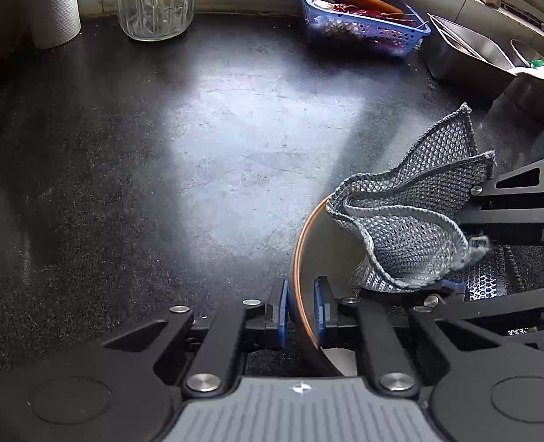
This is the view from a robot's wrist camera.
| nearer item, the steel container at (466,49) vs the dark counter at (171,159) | the dark counter |
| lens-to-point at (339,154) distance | 267 millimeters |
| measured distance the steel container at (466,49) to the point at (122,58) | 404 millimeters |
